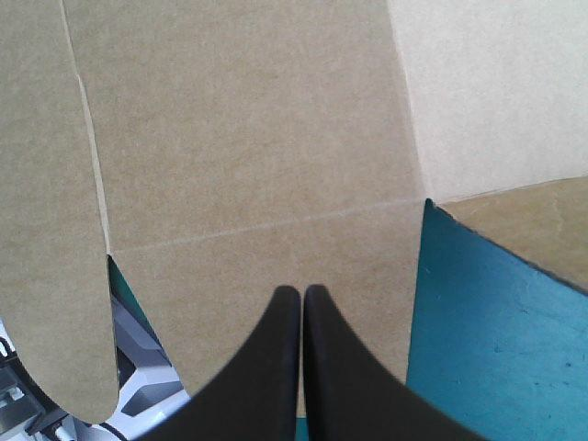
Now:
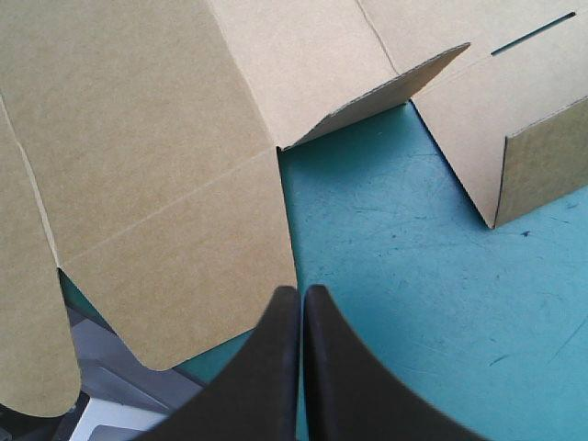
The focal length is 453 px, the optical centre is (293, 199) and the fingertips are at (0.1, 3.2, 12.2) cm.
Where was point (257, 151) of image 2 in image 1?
[395, 196]
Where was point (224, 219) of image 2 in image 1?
[322, 271]
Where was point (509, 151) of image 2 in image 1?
out of view
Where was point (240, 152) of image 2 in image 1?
[367, 189]
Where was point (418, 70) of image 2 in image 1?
out of view
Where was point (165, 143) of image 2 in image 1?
[262, 140]
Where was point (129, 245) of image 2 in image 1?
[193, 259]
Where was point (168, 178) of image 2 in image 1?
[257, 190]
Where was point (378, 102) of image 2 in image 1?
out of view
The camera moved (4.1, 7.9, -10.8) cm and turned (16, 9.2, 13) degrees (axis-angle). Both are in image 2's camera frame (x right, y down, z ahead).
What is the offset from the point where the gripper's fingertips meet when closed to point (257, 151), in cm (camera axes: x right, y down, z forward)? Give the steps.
Match in image 1: (395, 196)
Lens distortion: small
Without the rotation = (395, 196) rotated by (-16, -9.2, -13) degrees = (334, 308)
Shift in y = 308 - 151 = 157 px
Pixels from centre = 308 - 199 = 109 px
Depth = (focal length * move down - pixels from centre * move ahead) / shift = (453 * 7.9 - 109 * (-10.8)) / 157 = (3578.7 - (-1177.2)) / 157 = 4755.9 / 157 = 30.3 cm
Right of the camera = (x - centre x) * depth / focal length = (257 - 293) * 30.3 / 453 = -2.4 cm
Down from the camera = (y - centre y) * depth / focal length = (151 - 199) * 30.3 / 453 = -3.2 cm
From the fingertips = (right, down, depth) - fingertips = (-2.4, -3.2, 30.3) - (0.1, 3.2, 12.2) = (-2.5, -6.4, 18.1) cm
Is that point where the fingertips would close? no
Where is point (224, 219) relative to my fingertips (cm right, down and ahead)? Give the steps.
Match in image 1: (322, 271)
Lens distortion: small
Without the rotation = (322, 271) rotated by (-16, -9.2, -13) degrees = (281, 409)
Shift in y = 409 - 219 = 190 px
Pixels from centre = 409 - 199 = 210 px
Depth = (focal length * move down - pixels from centre * move ahead) / shift = (453 * 7.9 - 210 * (-10.8)) / 190 = (3578.7 - (-2268)) / 190 = 5846.7 / 190 = 30.8 cm
Right of the camera = (x - centre x) * depth / focal length = (224 - 293) * 30.8 / 453 = -4.7 cm
Down from the camera = (y - centre y) * depth / focal length = (219 - 199) * 30.8 / 453 = 1.4 cm
From the fingertips = (right, down, depth) - fingertips = (-4.7, 1.4, 30.8) - (0.1, 3.2, 12.2) = (-4.8, -1.8, 18.6) cm
Is that point where the fingertips would close? no
